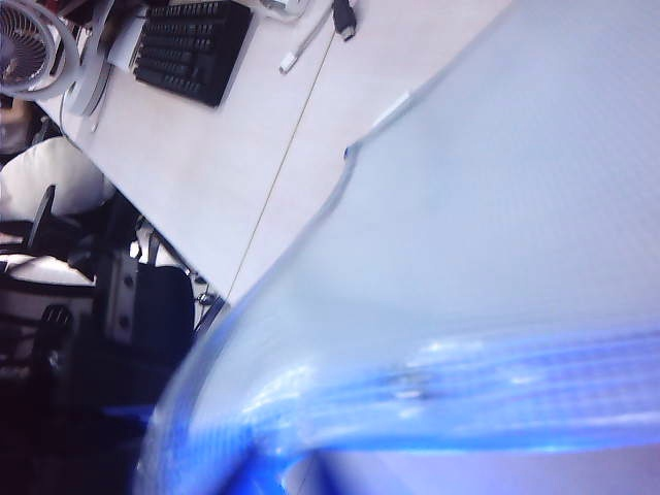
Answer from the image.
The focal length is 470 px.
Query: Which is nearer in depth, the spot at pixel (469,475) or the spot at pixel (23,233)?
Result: spot at pixel (469,475)
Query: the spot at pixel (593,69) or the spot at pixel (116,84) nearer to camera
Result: spot at pixel (593,69)
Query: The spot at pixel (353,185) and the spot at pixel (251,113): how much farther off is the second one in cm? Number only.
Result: 17.9
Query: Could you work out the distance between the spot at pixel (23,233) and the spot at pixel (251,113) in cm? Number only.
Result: 175.9
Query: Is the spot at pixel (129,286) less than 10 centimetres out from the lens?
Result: no
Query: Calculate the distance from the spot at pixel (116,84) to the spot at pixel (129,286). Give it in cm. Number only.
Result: 105.4
